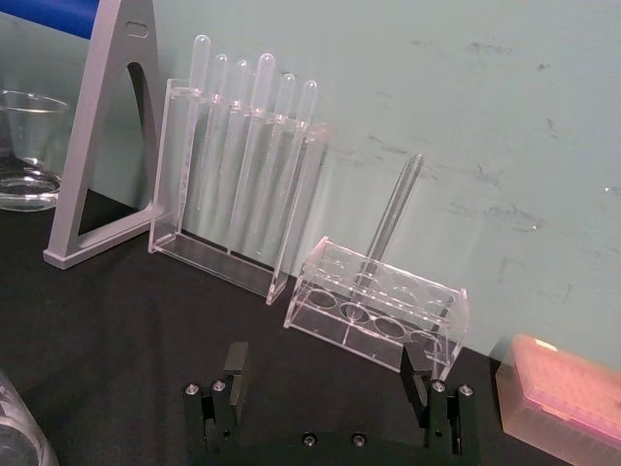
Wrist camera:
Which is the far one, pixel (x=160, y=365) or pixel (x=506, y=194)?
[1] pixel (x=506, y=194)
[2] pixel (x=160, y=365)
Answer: [1] pixel (x=506, y=194)
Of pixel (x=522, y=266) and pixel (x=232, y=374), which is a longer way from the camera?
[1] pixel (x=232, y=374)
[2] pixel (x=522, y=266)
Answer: [2] pixel (x=522, y=266)
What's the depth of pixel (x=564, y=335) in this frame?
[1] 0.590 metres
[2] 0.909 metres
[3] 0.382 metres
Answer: [3] 0.382 metres
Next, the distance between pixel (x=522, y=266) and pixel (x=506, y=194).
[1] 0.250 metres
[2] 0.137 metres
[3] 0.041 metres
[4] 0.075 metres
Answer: [4] 0.075 metres
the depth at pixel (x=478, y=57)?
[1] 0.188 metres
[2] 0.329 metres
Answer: [2] 0.329 metres
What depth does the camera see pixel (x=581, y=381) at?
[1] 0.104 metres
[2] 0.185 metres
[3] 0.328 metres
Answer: [3] 0.328 metres
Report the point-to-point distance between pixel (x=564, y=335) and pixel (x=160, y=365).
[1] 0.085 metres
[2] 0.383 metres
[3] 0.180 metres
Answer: [2] 0.383 metres
